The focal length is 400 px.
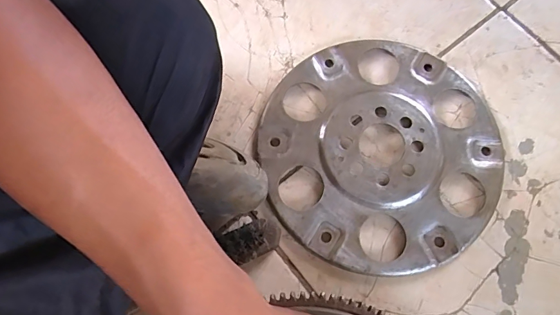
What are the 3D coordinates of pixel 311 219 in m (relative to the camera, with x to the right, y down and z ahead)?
(0.033, 0.064, 0.413)

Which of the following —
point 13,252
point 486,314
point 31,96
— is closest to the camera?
point 31,96

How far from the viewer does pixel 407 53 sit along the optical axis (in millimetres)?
468

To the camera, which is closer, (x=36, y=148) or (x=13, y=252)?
(x=36, y=148)

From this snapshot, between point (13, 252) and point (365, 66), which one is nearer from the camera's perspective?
point (13, 252)

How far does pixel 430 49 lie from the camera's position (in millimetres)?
476

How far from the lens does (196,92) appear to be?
289 millimetres

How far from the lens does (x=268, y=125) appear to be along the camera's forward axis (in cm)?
44.8

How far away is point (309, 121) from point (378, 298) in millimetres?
200

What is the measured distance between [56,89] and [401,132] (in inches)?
13.23

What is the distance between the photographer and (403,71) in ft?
1.510

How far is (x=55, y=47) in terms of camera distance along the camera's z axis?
0.218 m

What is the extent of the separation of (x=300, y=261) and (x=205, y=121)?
19.0cm

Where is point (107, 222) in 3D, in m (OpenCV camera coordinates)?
(-0.092, 0.035, 0.218)

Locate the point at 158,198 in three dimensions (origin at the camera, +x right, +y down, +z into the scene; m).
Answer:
(-0.068, 0.023, 0.228)

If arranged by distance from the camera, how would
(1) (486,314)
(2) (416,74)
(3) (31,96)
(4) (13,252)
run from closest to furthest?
1. (3) (31,96)
2. (4) (13,252)
3. (1) (486,314)
4. (2) (416,74)

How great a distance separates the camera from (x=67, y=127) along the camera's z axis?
210 mm

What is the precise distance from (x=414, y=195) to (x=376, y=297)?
11.1cm

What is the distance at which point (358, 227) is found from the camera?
0.409 metres

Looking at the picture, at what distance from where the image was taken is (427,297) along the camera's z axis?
396 mm

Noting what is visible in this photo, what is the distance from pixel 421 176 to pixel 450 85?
120mm

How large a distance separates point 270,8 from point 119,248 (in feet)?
1.224

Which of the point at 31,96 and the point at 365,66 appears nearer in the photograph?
the point at 31,96
